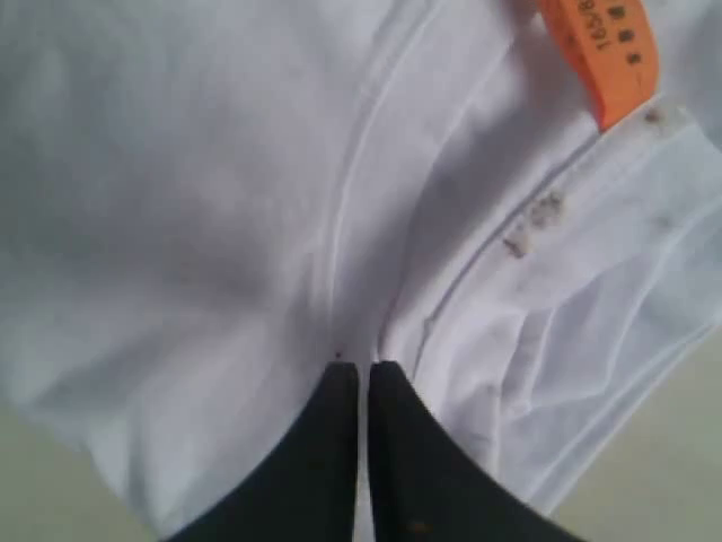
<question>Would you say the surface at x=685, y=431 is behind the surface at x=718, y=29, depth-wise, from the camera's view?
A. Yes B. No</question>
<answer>A.</answer>
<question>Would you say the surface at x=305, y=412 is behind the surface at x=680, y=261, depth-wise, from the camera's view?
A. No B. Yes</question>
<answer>A.</answer>
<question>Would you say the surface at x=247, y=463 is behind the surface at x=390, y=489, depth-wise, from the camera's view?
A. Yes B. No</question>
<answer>A.</answer>
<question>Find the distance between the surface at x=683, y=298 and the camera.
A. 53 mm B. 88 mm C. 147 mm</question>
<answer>C.</answer>
